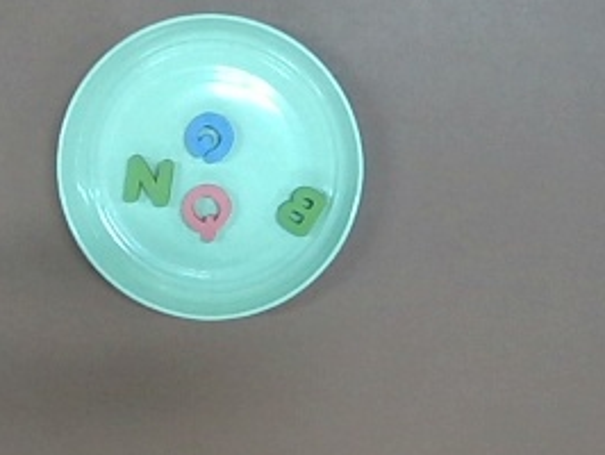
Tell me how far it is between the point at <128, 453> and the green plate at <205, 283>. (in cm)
roughly 13.9 centimetres
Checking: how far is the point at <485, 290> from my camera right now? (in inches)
Maybe 24.2 inches.
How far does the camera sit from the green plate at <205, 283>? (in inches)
Roughly 23.3 inches.
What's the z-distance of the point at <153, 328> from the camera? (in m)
Close to 0.607 metres.
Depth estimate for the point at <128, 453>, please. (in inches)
That's 24.3 inches.
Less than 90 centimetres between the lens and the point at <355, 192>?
yes
